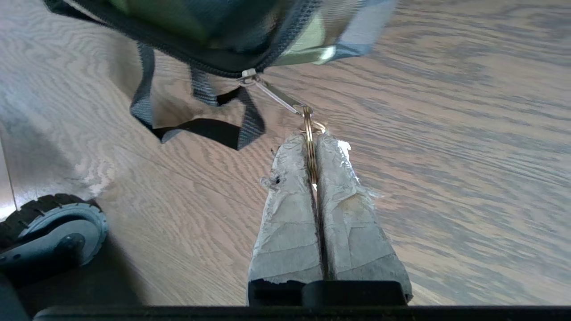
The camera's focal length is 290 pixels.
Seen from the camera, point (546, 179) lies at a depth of 20.9 centimeters.
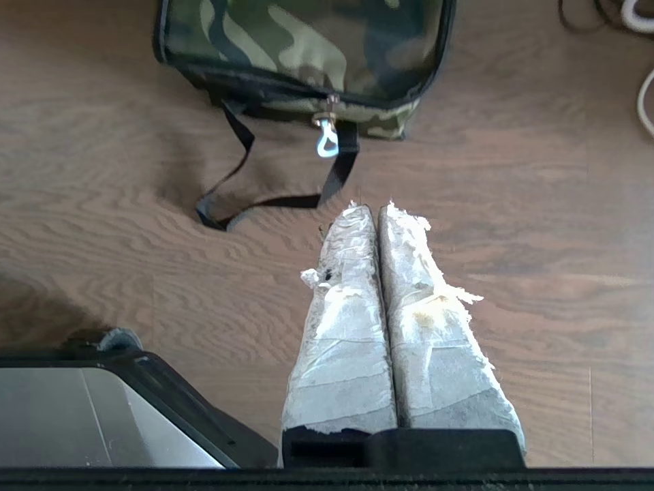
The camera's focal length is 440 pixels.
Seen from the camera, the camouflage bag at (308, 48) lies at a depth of 46.6 centimeters.
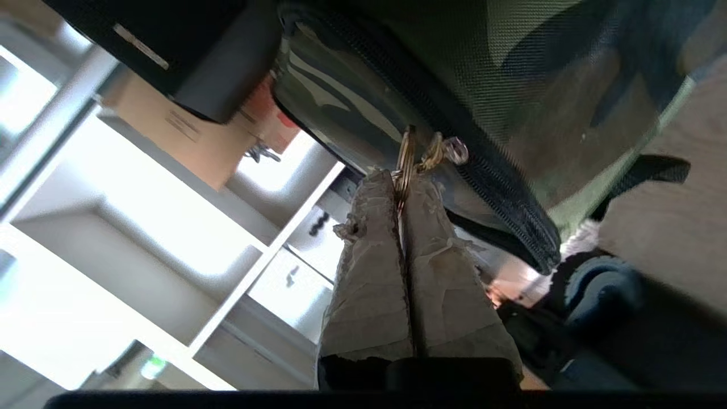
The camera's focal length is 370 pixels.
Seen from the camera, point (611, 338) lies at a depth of 58.7 centimeters.
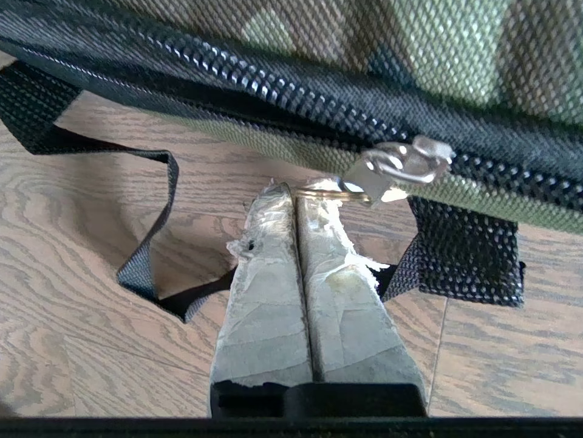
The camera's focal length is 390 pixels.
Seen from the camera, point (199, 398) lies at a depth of 30.3 centimeters.
